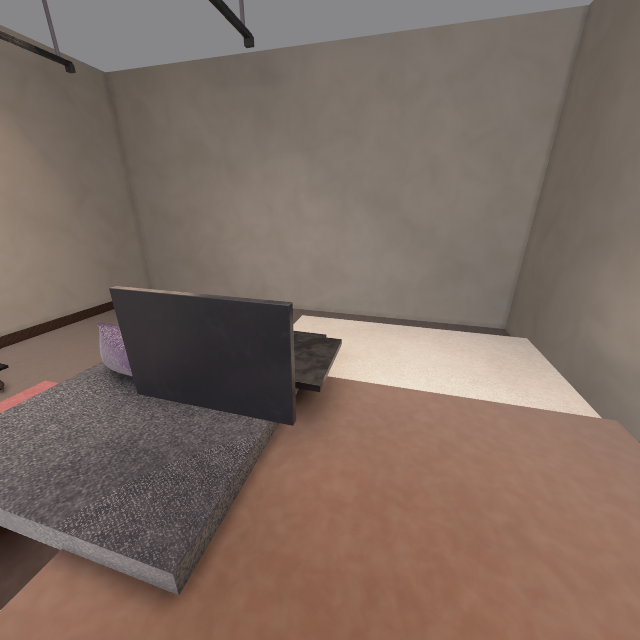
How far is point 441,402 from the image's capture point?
4.010 feet

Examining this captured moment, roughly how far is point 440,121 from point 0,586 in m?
3.963

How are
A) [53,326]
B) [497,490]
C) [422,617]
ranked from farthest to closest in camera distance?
[53,326], [497,490], [422,617]

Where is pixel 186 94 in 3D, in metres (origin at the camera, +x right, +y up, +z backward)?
(-1.490, 2.517, -3.208)

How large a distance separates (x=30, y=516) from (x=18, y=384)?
213.4 cm

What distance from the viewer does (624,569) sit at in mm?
660

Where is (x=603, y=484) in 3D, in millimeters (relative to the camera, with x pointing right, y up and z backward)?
(851, -494, -863)

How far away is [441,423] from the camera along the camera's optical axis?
1.103 metres

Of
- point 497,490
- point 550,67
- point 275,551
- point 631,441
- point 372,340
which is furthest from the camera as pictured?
point 550,67

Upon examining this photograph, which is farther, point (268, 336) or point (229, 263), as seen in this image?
point (229, 263)

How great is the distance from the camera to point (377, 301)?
346.0cm

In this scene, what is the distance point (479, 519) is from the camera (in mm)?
764

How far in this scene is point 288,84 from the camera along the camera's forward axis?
2913 millimetres

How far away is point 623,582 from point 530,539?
171 mm

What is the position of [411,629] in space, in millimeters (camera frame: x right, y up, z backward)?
(179, -607, -564)

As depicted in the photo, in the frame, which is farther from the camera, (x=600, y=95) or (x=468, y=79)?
(x=468, y=79)

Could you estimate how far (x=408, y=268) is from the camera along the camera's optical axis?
3.232 metres

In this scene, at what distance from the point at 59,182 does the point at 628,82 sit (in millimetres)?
4763

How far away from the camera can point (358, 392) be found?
4.217 feet

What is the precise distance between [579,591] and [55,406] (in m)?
1.630

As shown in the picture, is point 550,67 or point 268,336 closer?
point 268,336

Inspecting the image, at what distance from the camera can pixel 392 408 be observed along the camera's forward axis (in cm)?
118.4

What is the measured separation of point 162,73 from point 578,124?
159.43 inches
